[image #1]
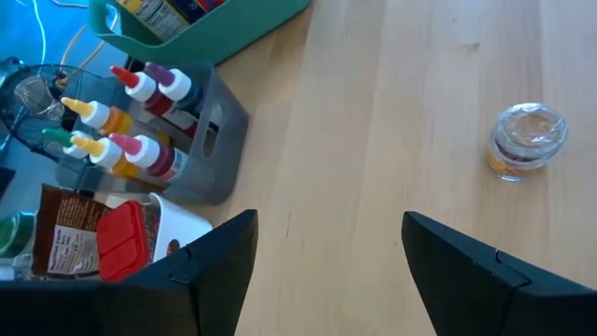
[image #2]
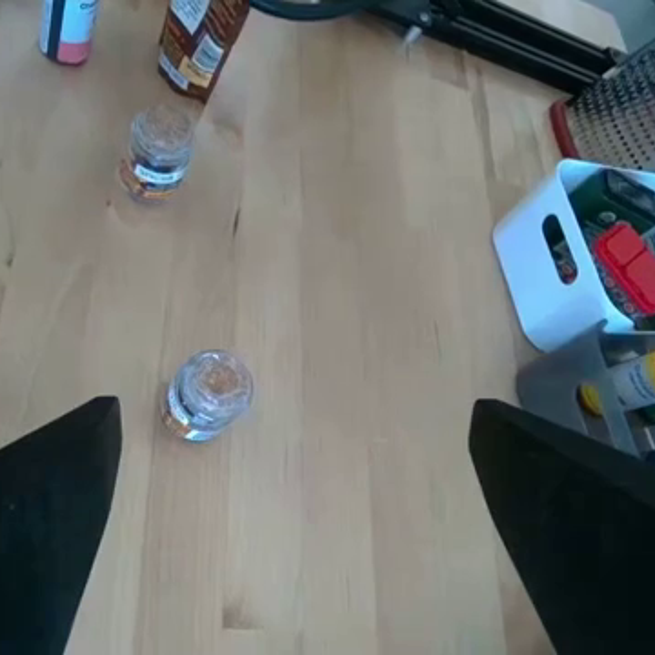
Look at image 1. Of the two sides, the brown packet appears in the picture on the left.
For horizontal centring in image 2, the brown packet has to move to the right.
